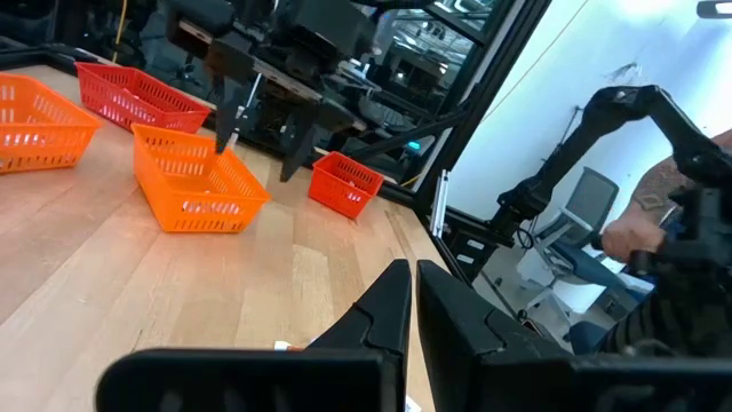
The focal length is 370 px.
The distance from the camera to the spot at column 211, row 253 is 39 centimetres.
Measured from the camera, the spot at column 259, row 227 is 48 centimetres away.
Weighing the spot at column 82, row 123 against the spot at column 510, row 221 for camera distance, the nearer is the spot at column 82, row 123.
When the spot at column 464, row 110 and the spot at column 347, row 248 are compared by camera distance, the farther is the spot at column 464, row 110.
